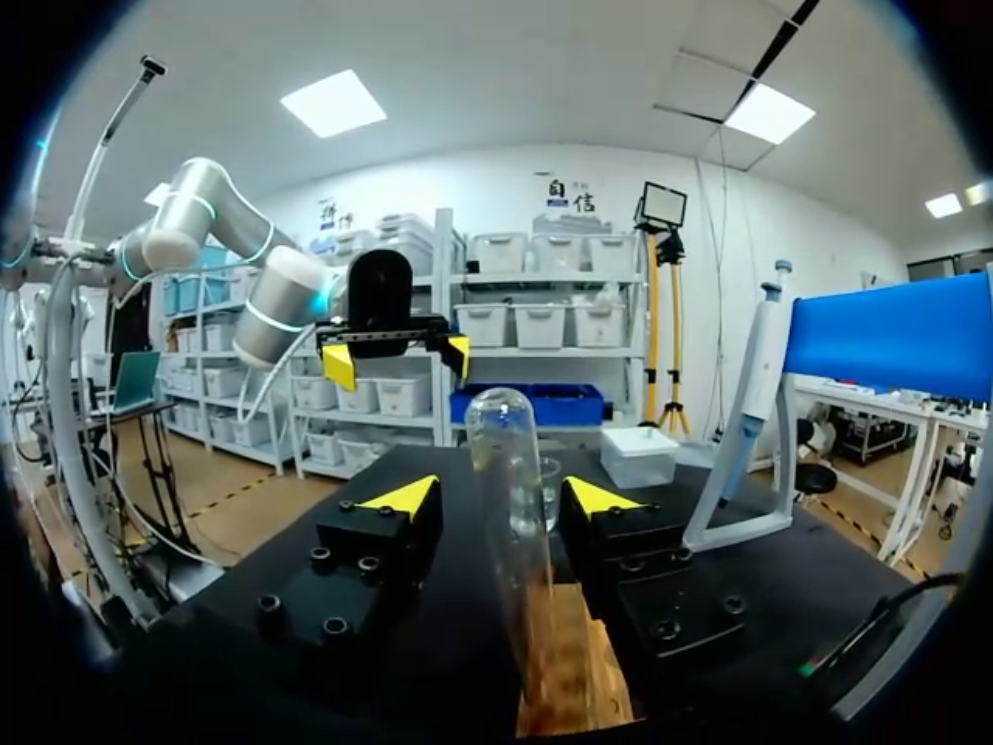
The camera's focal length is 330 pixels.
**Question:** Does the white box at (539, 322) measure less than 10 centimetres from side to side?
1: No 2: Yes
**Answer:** 1

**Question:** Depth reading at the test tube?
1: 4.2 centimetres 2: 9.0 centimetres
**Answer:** 2

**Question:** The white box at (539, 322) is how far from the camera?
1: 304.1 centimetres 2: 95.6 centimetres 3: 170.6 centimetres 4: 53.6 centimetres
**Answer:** 3

